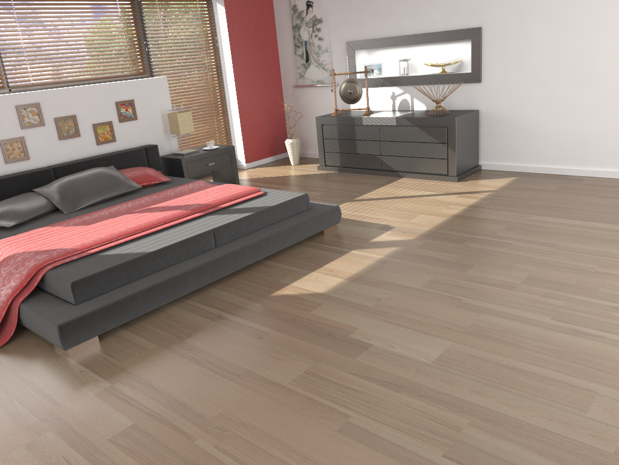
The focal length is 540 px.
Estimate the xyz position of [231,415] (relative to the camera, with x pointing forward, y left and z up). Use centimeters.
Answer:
(207, 30, -70)

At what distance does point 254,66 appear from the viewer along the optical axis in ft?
21.5

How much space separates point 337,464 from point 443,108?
166 inches

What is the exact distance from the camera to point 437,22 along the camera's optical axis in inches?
211

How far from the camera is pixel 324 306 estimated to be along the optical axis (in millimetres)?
2877

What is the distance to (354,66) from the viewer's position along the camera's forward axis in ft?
20.1

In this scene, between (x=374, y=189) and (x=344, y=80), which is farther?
(x=344, y=80)

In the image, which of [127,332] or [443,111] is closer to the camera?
[127,332]

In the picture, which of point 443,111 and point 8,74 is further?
point 443,111

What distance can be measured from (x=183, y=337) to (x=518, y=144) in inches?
153

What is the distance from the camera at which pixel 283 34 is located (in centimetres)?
669

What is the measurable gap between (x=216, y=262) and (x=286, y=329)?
2.49 feet

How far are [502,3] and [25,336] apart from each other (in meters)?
4.68

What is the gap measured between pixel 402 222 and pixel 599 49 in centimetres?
229

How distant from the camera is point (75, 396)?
2.29 metres

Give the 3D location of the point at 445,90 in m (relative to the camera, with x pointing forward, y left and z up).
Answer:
(5.51, -1.40, 1.46)

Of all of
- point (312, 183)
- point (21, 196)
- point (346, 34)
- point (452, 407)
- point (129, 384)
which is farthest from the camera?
point (346, 34)

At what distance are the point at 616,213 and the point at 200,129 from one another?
4391mm

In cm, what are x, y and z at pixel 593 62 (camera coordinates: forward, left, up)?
(456, -242, 145)

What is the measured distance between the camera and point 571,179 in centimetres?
481

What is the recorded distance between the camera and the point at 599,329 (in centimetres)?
241

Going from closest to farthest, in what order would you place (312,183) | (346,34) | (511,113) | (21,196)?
(21,196) → (511,113) → (312,183) → (346,34)

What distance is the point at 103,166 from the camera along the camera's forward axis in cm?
497
